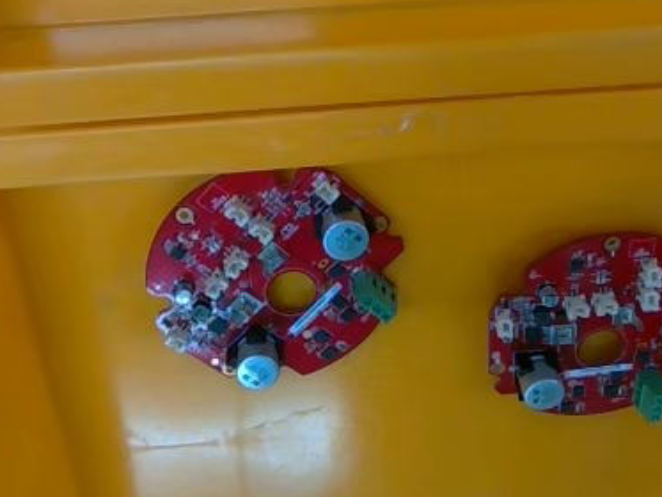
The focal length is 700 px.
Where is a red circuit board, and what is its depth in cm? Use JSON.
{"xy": [197, 244], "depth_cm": 25.0}
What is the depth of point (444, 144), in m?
0.189
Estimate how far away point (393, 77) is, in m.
0.183
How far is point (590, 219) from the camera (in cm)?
26.8
